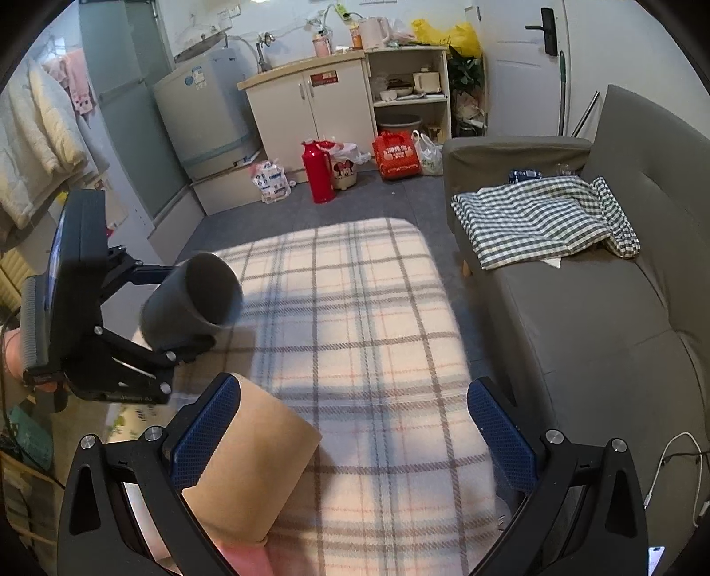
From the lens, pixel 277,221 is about 1.41 m away.
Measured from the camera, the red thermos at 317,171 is 1.31 m away.
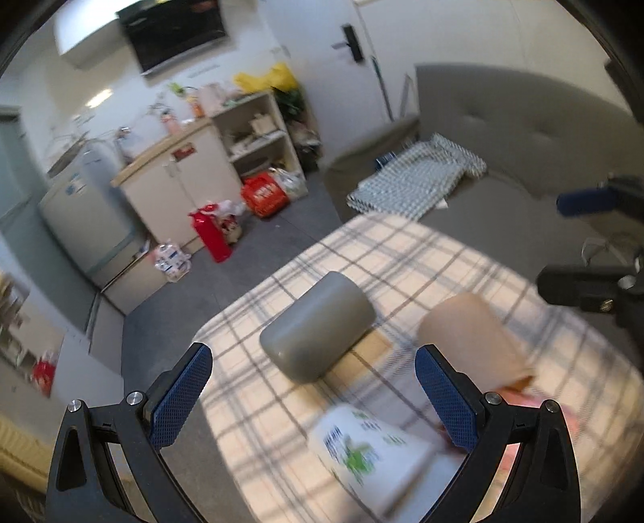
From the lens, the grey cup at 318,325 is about 0.22 m away.
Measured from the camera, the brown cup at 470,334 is 0.15 m away.
